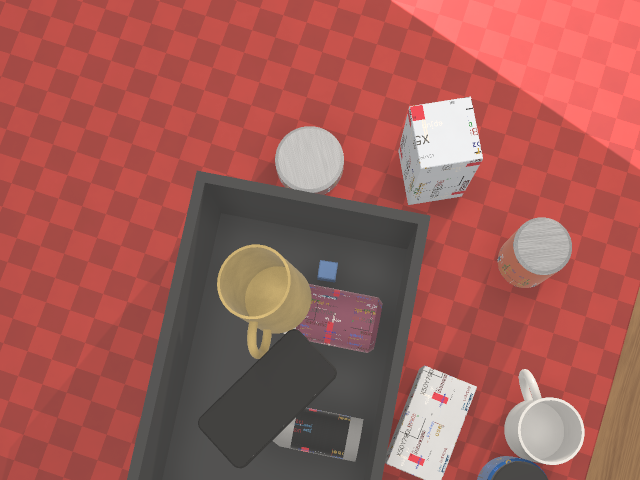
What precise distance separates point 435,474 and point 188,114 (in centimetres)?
54.1

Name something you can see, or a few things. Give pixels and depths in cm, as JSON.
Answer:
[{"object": "mug", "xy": [261, 290], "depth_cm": 121.8}, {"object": "jar", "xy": [342, 319], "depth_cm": 120.5}]

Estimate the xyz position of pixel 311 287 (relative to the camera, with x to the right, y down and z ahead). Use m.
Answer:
(-0.010, 0.056, 1.227)

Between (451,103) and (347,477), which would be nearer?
(451,103)

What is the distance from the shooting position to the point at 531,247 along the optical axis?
1.165 m

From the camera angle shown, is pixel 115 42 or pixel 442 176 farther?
pixel 115 42

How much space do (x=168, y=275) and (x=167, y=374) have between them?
187 millimetres

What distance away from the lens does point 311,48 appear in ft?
4.386

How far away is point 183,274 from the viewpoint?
1.116 metres

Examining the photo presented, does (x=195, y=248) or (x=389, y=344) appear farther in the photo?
(x=389, y=344)

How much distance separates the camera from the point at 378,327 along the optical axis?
1.270 meters

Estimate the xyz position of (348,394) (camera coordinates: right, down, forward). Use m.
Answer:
(0.035, 0.187, 1.257)

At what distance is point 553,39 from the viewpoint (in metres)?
1.335

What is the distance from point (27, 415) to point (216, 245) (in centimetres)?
30.8

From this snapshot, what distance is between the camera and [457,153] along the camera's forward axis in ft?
3.660

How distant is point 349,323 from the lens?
1.205m

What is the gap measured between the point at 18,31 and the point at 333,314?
559mm

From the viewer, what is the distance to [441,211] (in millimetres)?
1298
